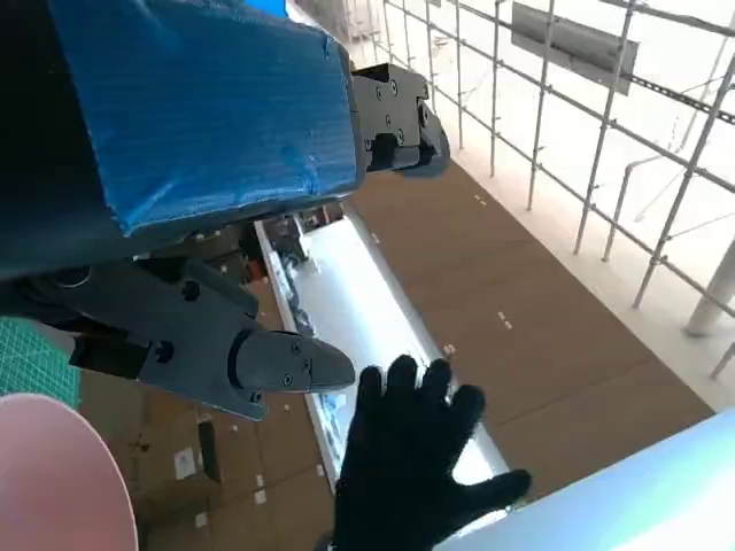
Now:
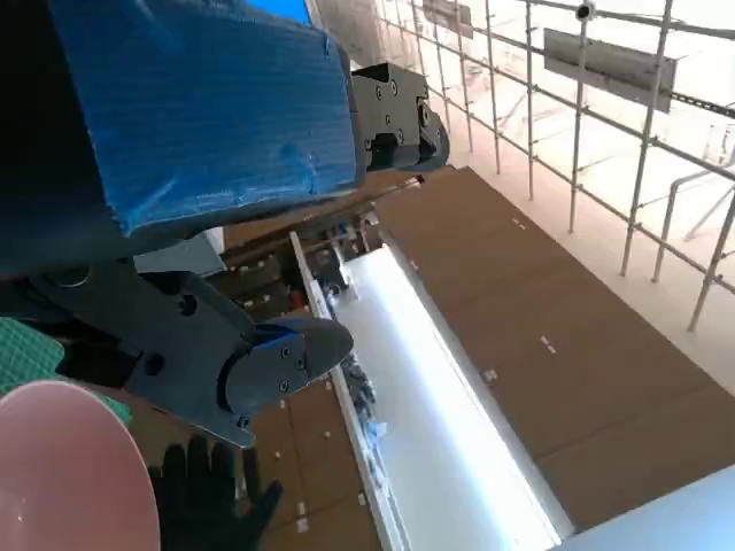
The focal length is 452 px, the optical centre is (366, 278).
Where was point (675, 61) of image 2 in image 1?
[637, 44]
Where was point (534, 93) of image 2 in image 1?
[499, 68]
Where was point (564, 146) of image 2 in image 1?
[526, 124]
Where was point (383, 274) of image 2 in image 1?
[344, 248]
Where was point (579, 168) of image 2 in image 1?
[540, 147]
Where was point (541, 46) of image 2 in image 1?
[509, 20]
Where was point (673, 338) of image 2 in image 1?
[620, 315]
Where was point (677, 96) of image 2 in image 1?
[636, 80]
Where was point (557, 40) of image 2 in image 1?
[525, 15]
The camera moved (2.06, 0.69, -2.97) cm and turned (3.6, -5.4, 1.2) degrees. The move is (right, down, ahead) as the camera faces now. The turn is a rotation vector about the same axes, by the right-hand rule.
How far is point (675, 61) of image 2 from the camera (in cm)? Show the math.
In image 1: (637, 44)
Lens distortion: small
With the camera's turn undone = (637, 44) rotated by (-3.6, 5.4, -1.2) degrees = (684, 60)
Parallax in x = 684 − 675 = 9 px, too small to triangulate
Depth by eye ≈ 227.9 cm
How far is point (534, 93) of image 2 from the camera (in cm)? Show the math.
In image 1: (499, 68)
Lens distortion: small
With the camera's turn undone = (499, 68) rotated by (-3.6, 5.4, -1.2) degrees = (538, 92)
Parallax in x = 538 − 534 = 4 px, too small to triangulate
Depth by eye ≈ 341.2 cm
